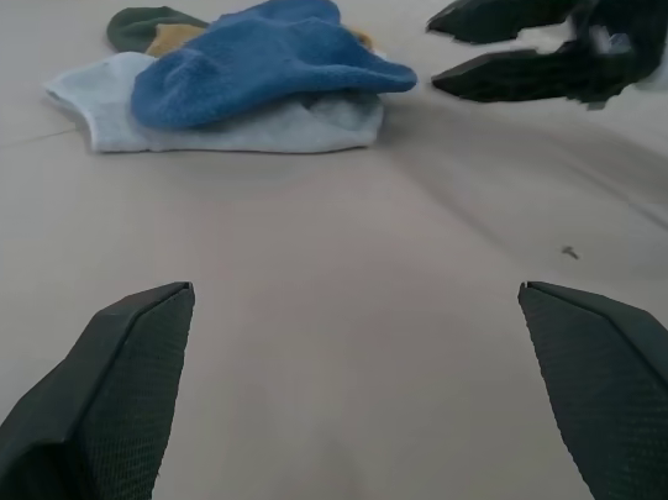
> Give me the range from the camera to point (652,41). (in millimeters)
236 mm
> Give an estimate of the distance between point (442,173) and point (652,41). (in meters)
0.112 m
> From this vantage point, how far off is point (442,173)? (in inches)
10.2 in
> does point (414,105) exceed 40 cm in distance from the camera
no
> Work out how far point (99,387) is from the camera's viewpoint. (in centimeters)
6.1 cm
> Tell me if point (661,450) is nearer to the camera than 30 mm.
no
